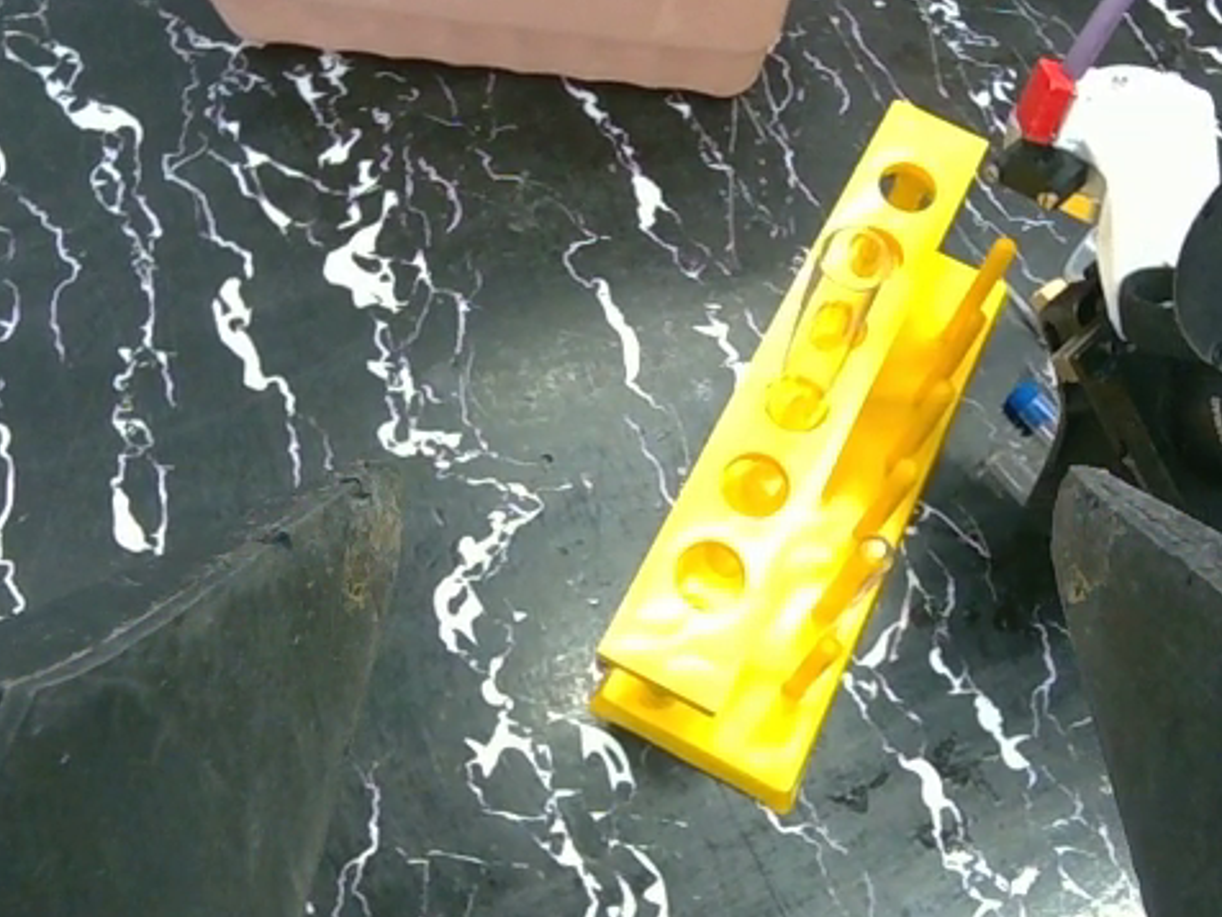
The depth of the yellow holed test-tube rack is 32.8 cm.
The longest visible dimension of the yellow holed test-tube rack is 24.3 cm.
